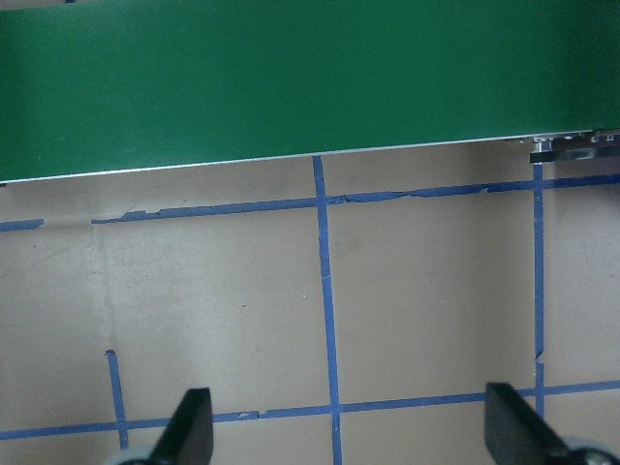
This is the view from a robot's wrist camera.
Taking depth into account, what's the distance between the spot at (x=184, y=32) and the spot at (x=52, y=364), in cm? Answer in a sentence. The segment joining the spot at (x=184, y=32) and the spot at (x=52, y=364) has a length of 39 cm.
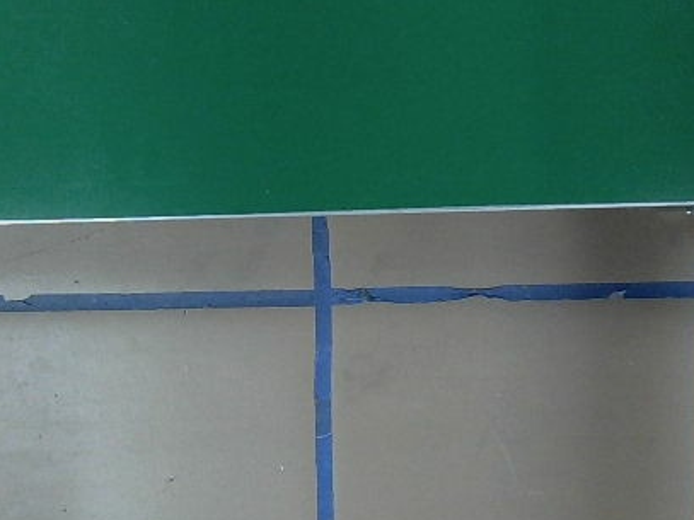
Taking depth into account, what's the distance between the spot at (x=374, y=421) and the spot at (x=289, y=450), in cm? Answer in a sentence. The segment joining the spot at (x=374, y=421) and the spot at (x=289, y=450) has a length of 5 cm.
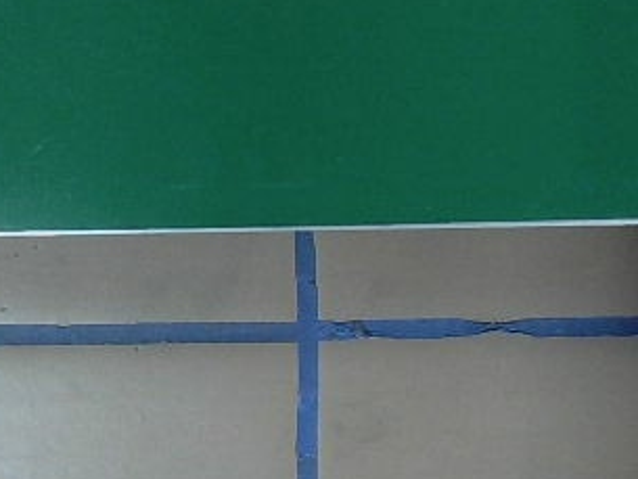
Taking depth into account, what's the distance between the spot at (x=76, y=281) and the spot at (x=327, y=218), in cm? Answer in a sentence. The segment joining the spot at (x=76, y=281) and the spot at (x=327, y=218) has a length of 14 cm.
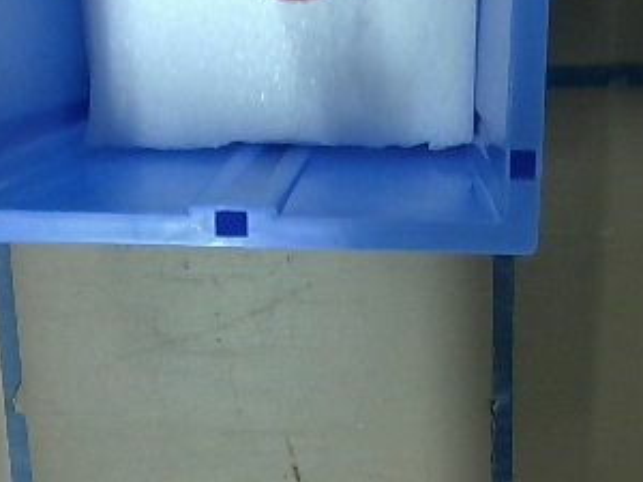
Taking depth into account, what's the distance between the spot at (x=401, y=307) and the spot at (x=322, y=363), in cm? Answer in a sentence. The segment joining the spot at (x=401, y=307) and the spot at (x=322, y=363) has a length of 5 cm.
